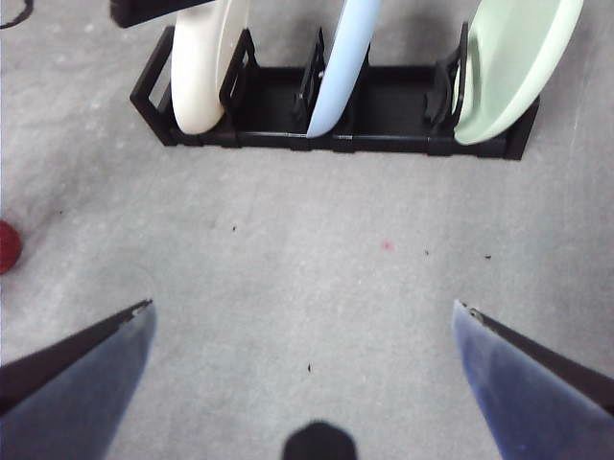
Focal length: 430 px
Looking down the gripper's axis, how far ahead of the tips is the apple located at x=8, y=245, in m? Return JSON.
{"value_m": 0.300}
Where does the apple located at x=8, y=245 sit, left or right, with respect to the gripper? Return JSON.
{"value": "left"}
